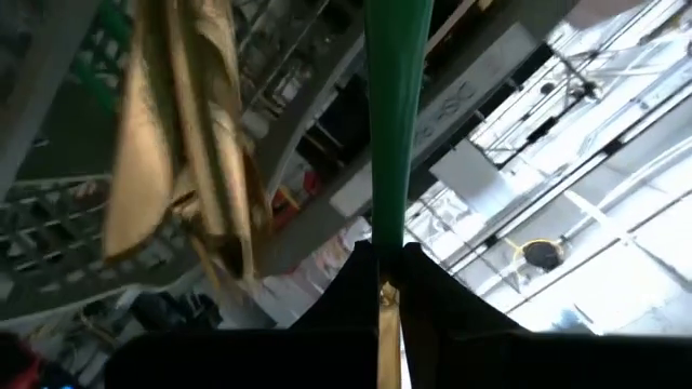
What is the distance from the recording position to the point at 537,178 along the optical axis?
325.5 cm

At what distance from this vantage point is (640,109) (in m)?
2.920

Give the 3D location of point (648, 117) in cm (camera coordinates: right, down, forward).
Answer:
(248.9, -65.8, 285.0)

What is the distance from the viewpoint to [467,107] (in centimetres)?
13.9

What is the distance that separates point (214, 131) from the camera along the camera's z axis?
11.4 cm

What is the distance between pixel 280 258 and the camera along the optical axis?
0.535 ft

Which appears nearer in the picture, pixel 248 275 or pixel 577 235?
pixel 248 275

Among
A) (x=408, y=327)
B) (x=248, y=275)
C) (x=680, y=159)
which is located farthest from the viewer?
(x=680, y=159)

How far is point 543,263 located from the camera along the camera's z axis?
3.135 meters

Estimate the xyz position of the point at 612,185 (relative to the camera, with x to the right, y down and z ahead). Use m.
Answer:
(2.255, -0.098, 2.929)

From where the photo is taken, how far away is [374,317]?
0.062 meters

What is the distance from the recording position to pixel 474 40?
130 mm

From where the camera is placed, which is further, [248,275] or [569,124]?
[569,124]

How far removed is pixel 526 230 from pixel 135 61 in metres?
3.620

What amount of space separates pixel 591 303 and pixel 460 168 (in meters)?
1.614

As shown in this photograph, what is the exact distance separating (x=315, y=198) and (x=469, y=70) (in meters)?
0.082

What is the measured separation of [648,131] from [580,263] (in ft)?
4.012
